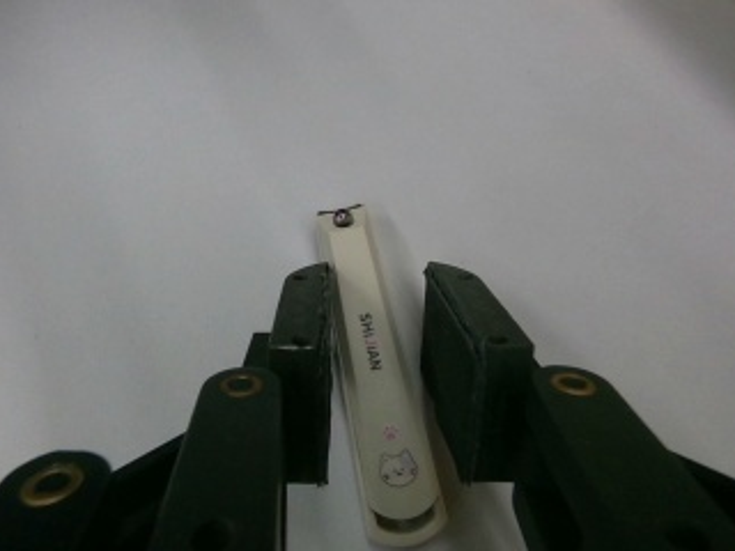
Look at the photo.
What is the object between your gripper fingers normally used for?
Trimming fingernails or toenails
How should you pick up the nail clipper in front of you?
Close your fingers gently on the sides of its body, keeping clear of the cutting edge.
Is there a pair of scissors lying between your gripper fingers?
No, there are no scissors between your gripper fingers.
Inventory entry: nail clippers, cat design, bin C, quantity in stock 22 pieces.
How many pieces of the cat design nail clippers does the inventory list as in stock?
22 pieces
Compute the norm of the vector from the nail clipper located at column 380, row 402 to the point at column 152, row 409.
About 5.0 centimetres.
